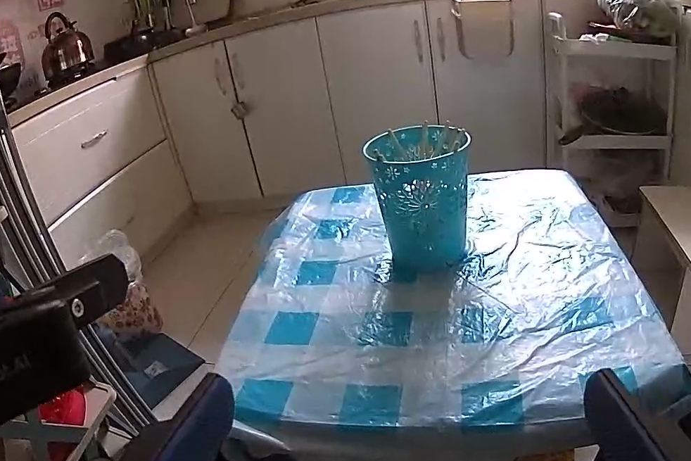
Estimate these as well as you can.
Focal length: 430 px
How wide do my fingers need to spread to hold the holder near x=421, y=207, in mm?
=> around 108 mm
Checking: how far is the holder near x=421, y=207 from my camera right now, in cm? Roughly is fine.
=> around 50 cm
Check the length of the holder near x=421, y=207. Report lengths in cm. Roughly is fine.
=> around 20 cm
